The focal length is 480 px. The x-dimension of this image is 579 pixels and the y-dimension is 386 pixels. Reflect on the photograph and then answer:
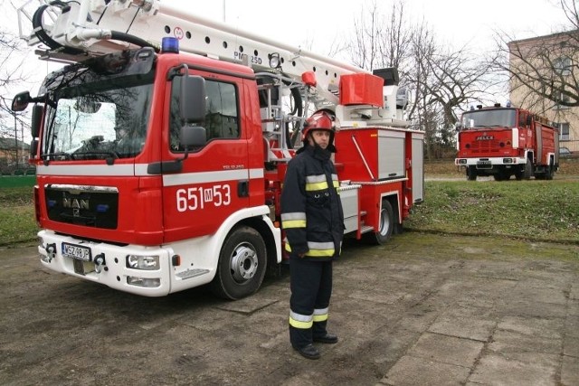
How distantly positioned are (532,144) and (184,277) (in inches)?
661

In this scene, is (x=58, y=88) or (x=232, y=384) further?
(x=58, y=88)

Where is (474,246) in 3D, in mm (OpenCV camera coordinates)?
(3035, 876, 7906)

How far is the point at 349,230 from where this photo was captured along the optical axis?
7.04 m

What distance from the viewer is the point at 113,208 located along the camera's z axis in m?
4.48

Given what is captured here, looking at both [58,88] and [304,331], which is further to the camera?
[58,88]

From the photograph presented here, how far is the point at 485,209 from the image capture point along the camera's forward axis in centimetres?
996

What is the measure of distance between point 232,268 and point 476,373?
2.64 m

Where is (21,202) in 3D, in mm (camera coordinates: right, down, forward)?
(-8814, 327, 15836)

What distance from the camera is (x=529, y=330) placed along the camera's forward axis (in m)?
4.25

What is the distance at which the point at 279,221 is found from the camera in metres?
5.84

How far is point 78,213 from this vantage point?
4836 mm

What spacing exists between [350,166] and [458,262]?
7.29ft

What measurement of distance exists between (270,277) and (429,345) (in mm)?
2680

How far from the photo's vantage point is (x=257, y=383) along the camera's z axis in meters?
3.38

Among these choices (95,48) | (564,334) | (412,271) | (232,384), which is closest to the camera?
(232,384)

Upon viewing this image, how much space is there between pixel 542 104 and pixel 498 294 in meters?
24.9

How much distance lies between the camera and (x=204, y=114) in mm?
4316

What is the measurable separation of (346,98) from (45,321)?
5548 mm

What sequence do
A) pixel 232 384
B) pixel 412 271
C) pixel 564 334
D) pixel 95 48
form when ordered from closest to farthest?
1. pixel 232 384
2. pixel 564 334
3. pixel 95 48
4. pixel 412 271

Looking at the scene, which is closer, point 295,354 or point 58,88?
point 295,354

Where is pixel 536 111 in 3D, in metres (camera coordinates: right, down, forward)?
(13.91, -4.59, 27.19)

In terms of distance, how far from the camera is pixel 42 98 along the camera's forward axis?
538 cm
